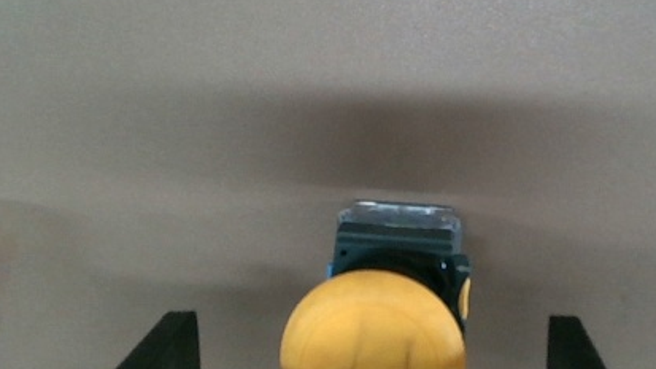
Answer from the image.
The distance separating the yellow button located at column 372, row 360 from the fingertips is 4.0 centimeters.
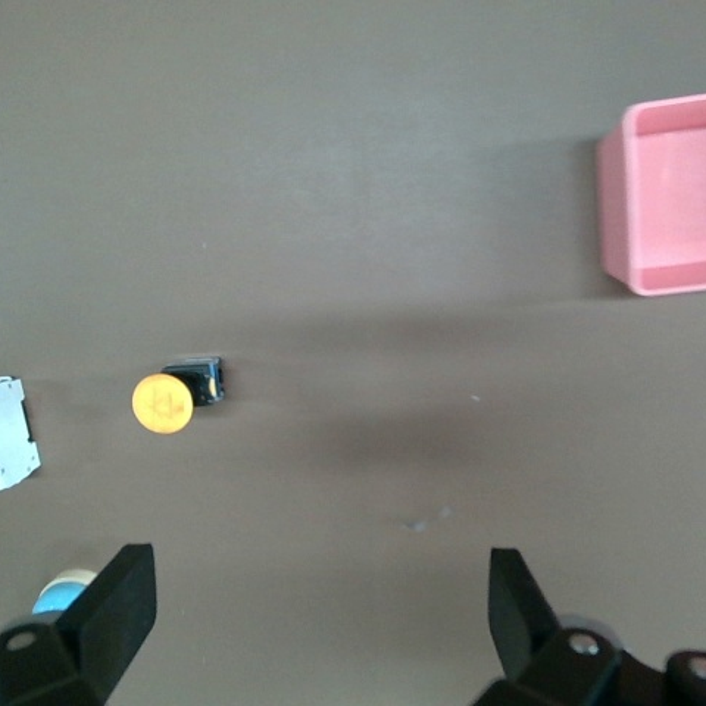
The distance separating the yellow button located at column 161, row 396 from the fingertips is 23.3 centimeters.
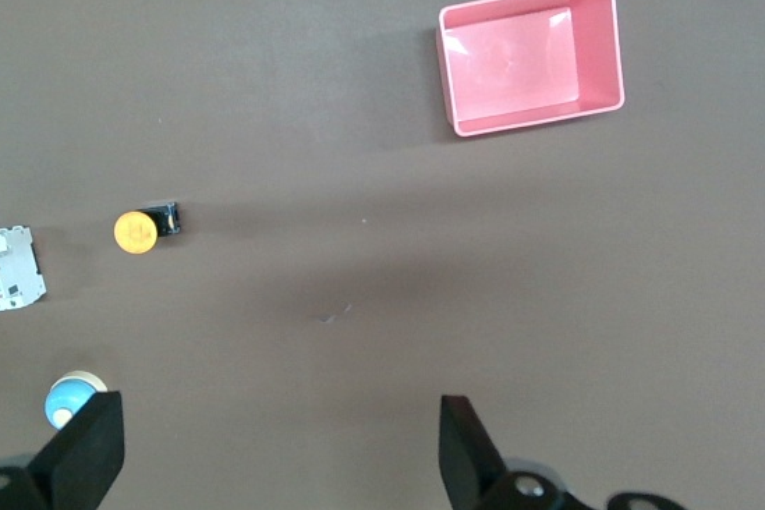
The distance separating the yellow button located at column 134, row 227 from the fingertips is 36.2 centimeters.
